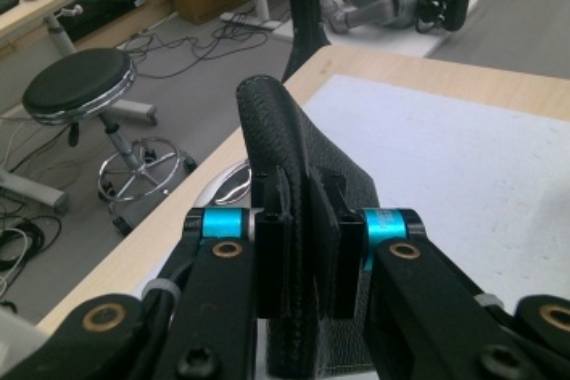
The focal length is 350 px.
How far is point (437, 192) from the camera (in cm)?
36.0
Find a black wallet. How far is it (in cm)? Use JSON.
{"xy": [318, 350], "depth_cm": 10.0}
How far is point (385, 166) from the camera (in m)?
0.395
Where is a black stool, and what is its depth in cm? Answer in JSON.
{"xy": [82, 84], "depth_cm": 95.2}
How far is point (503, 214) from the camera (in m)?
0.329
